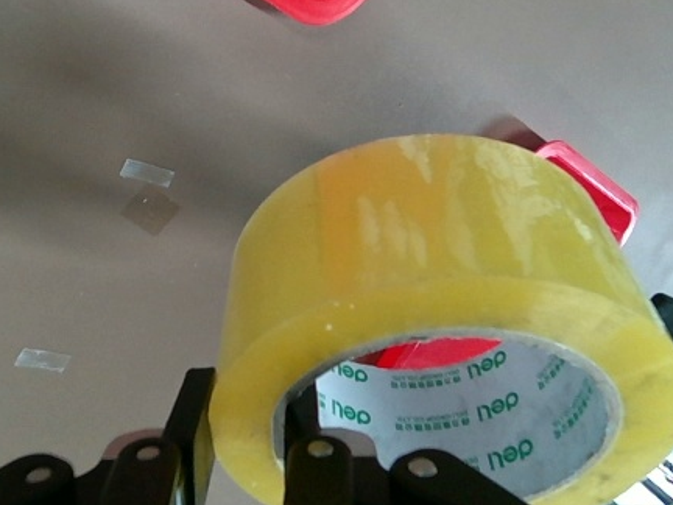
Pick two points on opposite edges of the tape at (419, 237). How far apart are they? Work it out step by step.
Physical size ≈ 8.9 cm
Edges: (227, 316), (664, 333)
Apparent size = √((664 − 227)² + (333 − 316)²) = 437 px
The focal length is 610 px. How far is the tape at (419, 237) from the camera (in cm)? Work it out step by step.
Distance from the camera = focal length × physical size / apparent size = 610 × 8.9 / 437 = 12.4 cm
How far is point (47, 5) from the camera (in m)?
0.273
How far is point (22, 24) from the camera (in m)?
0.271
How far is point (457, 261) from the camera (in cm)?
11.1
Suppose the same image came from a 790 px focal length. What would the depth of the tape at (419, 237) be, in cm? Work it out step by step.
Distance from the camera = focal length × physical size / apparent size = 790 × 8.9 / 437 = 16.1 cm
